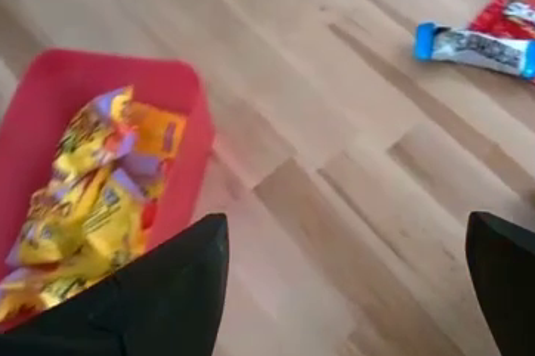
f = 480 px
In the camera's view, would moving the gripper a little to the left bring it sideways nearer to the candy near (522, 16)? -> no
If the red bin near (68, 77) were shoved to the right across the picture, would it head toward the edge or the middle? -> the middle
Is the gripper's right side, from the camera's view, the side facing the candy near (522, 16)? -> yes
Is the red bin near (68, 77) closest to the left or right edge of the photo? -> left
